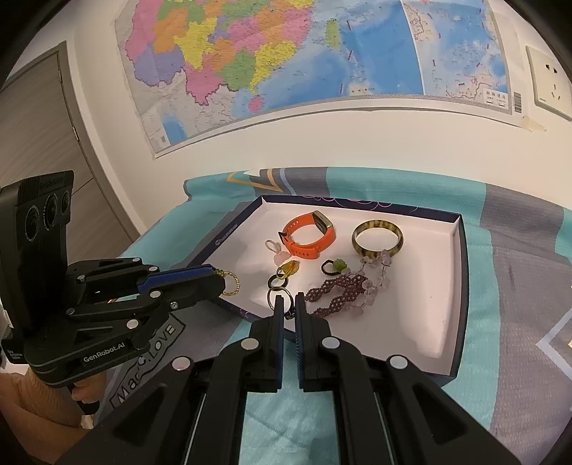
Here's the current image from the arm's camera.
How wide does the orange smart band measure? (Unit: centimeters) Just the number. 6.2
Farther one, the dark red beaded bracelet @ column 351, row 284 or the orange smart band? orange smart band
